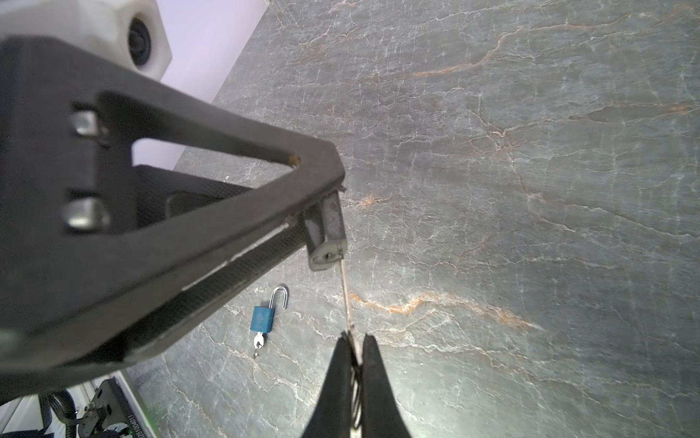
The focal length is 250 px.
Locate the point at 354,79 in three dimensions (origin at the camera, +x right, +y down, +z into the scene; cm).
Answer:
(0.0, -17.8, 35.7)

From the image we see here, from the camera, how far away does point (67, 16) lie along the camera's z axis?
8.4 centimetres

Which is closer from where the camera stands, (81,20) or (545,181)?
(81,20)

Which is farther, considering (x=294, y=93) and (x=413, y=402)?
(x=294, y=93)

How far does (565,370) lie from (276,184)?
0.770ft

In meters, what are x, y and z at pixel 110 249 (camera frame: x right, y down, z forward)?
(-0.045, 0.007, 0.045)

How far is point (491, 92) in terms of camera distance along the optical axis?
0.877ft

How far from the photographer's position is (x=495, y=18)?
29.5cm

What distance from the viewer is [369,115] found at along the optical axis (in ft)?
1.06

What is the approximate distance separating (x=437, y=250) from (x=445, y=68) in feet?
0.69

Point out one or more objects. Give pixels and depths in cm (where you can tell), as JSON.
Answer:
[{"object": "blue padlock", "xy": [261, 318], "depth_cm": 28.1}, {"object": "thin key", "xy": [346, 299]}]

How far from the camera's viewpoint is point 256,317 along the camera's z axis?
11.17 inches

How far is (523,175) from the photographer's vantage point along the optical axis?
9.02 inches

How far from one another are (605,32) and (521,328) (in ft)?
0.92

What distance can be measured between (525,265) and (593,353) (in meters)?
0.07

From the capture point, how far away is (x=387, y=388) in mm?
68

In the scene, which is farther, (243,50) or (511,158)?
(243,50)

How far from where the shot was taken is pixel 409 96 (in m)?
0.31
